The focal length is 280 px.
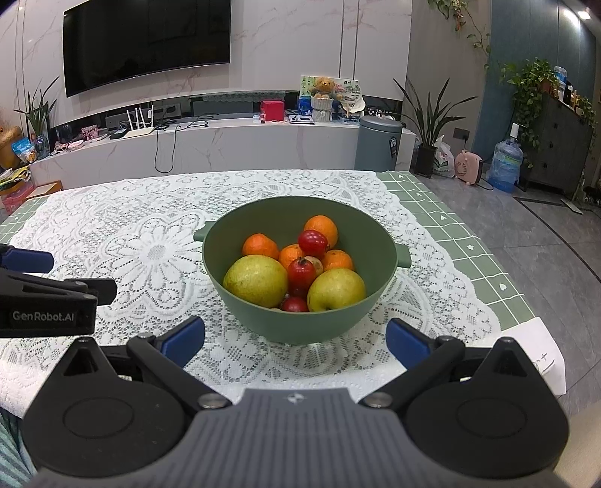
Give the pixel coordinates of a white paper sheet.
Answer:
(541, 349)

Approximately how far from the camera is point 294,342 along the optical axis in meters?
0.255

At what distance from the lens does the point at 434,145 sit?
175.6cm

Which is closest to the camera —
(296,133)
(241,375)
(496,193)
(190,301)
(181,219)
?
(241,375)

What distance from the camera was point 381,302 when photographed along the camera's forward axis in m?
0.328

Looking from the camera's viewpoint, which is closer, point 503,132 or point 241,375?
point 241,375

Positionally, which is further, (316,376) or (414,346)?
(316,376)

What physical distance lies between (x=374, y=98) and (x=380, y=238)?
5.994 ft

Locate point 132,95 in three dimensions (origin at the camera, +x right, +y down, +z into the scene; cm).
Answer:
(-110.2, -106.2, 144.8)

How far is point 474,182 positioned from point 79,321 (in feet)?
7.553

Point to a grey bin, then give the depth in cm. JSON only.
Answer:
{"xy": [379, 143], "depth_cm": 141.7}

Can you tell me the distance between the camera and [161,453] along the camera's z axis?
37mm

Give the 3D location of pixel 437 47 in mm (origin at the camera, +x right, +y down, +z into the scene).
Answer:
(1030, -1496, 1452)

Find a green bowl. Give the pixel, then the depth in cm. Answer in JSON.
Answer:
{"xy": [301, 323], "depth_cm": 21.9}

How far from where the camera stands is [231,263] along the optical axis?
1.058ft

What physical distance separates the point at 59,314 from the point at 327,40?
1960 millimetres

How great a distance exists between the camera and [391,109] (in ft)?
5.788

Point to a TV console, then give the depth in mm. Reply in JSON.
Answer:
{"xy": [225, 143], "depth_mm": 1548}

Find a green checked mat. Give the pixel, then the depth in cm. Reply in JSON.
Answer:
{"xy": [470, 240], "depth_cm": 44.4}

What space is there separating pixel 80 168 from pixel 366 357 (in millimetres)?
2059

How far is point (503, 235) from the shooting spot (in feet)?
4.206

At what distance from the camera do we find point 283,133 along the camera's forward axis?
155.9 centimetres
